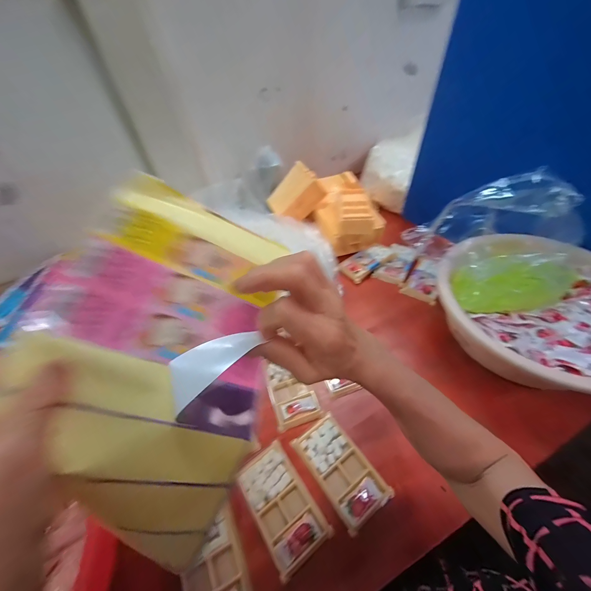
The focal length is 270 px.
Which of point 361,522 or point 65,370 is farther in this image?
point 361,522

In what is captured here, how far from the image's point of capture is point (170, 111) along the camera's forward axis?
0.595 m

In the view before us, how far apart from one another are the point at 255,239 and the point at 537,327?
19.61 inches

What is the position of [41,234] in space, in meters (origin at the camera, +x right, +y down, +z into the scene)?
(-0.669, -0.160, 0.709)

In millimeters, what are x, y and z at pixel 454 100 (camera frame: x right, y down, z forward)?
(315, -386, 531)

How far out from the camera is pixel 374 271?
66.0 cm

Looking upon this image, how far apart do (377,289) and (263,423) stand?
38.6 centimetres

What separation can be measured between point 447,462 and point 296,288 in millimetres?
254

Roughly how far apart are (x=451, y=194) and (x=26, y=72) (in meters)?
0.976

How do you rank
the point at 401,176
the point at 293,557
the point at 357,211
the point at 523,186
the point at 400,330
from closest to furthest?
the point at 293,557
the point at 523,186
the point at 400,330
the point at 357,211
the point at 401,176

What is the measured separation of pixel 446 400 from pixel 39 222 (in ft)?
3.129

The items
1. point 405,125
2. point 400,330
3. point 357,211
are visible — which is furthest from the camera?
point 405,125

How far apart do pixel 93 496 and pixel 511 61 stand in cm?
72.2

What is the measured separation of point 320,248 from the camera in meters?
0.606

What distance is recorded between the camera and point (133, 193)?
0.782ft

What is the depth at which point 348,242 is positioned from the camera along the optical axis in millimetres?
687

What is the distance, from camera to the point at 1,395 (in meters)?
0.154

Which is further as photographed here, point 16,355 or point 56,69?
point 56,69

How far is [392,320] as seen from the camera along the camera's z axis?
1.932 ft

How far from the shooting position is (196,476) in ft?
0.682

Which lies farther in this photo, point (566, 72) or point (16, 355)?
point (566, 72)

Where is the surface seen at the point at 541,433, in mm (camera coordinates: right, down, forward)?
(369, 206, 403)

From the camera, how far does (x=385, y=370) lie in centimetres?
24.1
